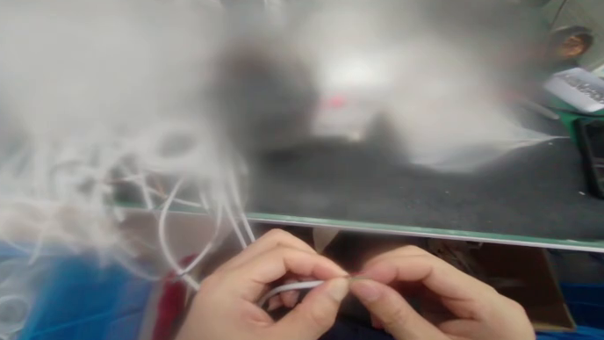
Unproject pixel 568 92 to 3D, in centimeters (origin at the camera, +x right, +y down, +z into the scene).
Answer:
(39.8, -15.6, 43.4)

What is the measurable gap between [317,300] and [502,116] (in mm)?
398

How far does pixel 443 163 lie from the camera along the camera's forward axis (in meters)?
0.346

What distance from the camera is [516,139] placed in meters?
0.375

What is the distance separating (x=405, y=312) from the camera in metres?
0.163

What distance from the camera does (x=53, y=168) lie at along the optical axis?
0.292 meters

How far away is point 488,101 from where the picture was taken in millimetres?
400

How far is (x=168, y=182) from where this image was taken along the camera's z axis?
294mm

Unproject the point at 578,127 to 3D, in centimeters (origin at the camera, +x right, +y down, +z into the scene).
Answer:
(38.2, -7.9, 40.4)

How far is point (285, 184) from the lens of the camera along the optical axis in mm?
313

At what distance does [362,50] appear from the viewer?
447mm

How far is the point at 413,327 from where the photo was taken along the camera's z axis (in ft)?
0.519

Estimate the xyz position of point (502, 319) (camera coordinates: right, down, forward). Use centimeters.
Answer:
(10.2, 10.1, 15.1)
